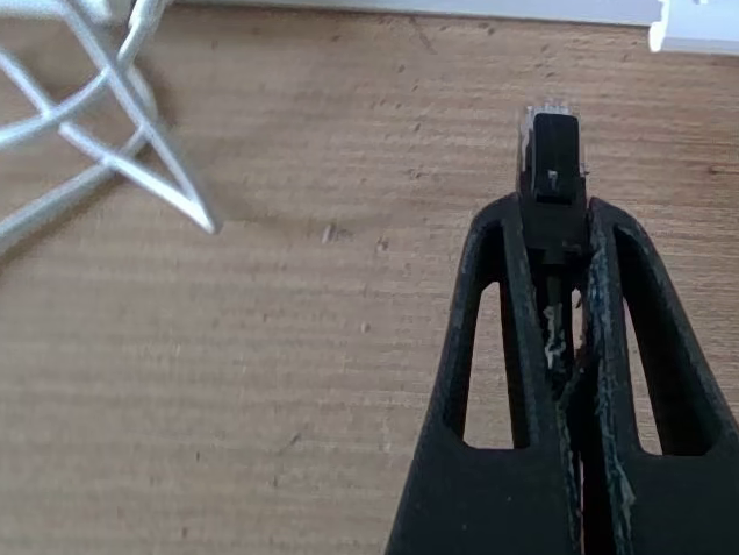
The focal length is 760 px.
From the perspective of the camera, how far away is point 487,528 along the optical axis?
74 mm

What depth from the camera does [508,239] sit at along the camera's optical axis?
10.8 centimetres

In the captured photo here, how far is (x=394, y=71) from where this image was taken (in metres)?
0.174

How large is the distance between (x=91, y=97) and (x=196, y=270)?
0.127ft

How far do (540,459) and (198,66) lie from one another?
0.132 metres

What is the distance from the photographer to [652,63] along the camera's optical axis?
170 millimetres

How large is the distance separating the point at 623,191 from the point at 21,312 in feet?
0.395

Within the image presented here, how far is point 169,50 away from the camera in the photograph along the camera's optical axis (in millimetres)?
182

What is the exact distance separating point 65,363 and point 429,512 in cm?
9.4

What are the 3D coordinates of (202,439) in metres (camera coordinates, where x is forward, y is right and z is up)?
(0.138, -0.028, -0.028)

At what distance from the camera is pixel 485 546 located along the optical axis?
72mm

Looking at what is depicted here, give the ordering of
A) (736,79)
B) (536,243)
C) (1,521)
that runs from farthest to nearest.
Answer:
(736,79) → (1,521) → (536,243)

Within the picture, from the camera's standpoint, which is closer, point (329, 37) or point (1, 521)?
point (1, 521)

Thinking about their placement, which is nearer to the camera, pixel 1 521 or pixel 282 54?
pixel 1 521

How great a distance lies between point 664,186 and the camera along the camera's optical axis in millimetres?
154

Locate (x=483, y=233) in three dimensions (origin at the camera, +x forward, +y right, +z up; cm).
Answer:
(11.3, 1.8, 0.7)

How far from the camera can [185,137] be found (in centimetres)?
17.0

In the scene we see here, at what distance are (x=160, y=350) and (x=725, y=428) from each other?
10.2cm

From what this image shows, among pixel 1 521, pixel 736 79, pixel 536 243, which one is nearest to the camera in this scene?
pixel 536 243

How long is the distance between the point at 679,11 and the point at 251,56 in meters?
0.096

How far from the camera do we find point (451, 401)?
0.293ft

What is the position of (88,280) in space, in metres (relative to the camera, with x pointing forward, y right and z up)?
(0.156, -0.052, 0.000)
